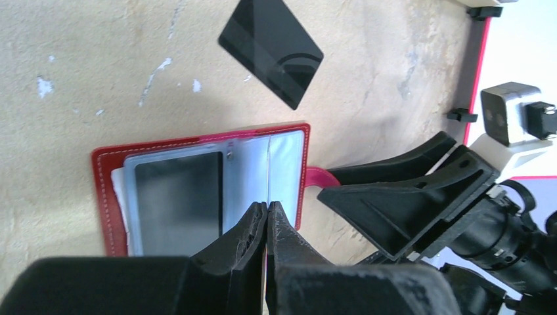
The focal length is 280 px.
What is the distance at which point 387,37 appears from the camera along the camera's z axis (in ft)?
0.944

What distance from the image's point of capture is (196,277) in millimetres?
36

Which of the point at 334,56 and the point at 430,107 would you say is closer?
the point at 334,56

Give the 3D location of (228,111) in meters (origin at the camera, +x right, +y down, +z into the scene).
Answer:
(-0.036, -0.033, 0.188)

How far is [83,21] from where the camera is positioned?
124 mm

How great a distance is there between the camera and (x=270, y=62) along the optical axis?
0.199 m

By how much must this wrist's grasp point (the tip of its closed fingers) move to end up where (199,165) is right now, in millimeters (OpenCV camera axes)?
(-46, -22, 33)

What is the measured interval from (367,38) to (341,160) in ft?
0.397

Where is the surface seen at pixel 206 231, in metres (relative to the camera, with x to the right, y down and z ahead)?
(-0.054, 0.051, 0.200)

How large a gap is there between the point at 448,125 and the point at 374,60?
292 millimetres

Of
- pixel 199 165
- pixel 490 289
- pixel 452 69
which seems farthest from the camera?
pixel 452 69

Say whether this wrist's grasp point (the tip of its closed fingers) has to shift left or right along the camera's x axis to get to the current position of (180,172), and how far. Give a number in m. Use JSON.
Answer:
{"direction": "left", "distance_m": 0.055}

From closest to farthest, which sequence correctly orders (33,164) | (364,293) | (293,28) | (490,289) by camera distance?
(364,293), (33,164), (293,28), (490,289)

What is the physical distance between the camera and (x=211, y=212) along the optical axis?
7.81 inches

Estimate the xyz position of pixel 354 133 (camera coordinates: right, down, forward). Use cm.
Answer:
(7.6, -2.8, 29.9)

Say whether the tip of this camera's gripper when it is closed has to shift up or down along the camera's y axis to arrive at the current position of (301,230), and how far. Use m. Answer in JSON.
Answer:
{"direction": "down", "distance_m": 0.045}

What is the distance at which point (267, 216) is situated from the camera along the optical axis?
0.118 metres

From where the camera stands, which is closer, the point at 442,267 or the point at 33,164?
the point at 33,164

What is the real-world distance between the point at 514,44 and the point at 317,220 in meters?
0.414

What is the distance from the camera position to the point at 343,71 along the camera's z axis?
0.257m

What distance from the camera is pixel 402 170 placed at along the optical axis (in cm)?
26.0

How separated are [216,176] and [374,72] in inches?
7.84

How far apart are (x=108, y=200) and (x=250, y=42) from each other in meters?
0.127

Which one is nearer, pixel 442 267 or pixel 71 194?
pixel 71 194

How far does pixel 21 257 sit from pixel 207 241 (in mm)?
100

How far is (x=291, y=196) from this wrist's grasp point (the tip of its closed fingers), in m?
0.102

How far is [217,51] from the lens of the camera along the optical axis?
0.170 m
